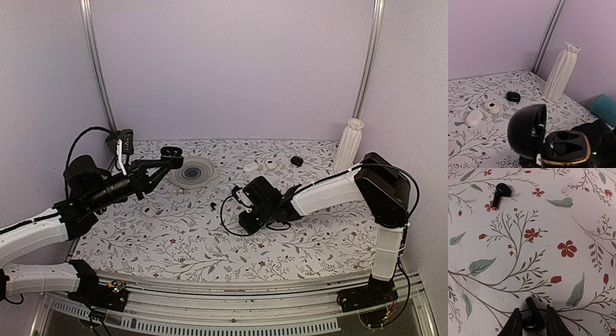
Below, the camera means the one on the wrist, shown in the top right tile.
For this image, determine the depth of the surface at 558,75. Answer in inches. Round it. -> That's 31 in.
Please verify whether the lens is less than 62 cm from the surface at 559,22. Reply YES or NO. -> NO
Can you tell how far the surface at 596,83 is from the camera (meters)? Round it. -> It's roughly 0.85 m from the lens.
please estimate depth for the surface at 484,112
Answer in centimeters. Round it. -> Somewhere near 60 cm.
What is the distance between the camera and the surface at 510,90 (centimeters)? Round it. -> Roughly 78 cm from the viewpoint.
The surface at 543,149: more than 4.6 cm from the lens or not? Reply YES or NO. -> YES
